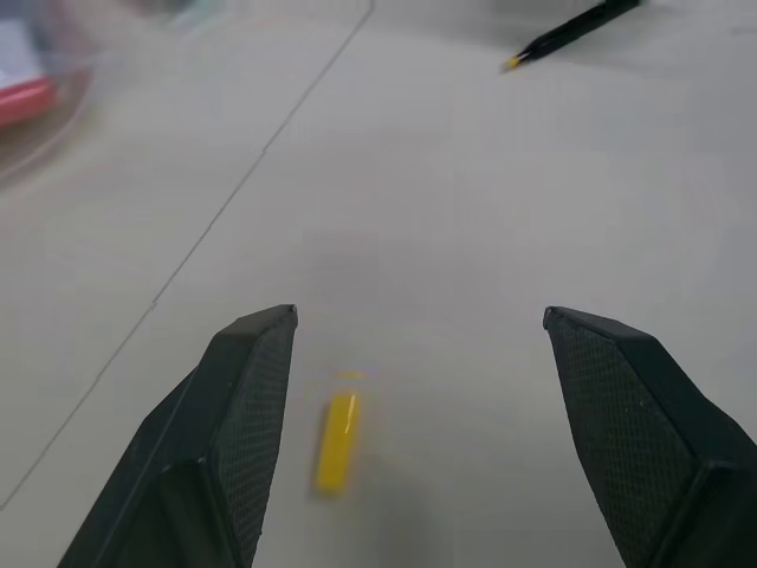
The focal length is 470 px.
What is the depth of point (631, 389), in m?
0.069
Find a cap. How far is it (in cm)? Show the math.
Pixel: (337, 439)
Edge pixels: (327, 495), (347, 391)
Size in pixels = sqrt((347 - 327)^2 + (495 - 391)^2) = 106 px
Real size: about 3.6 cm
Distance from the camera = focal length * real size / size in pixels = 470 * 3.6 / 106 = 16.0 cm
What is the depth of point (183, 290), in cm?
22.2
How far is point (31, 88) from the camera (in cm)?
22.8
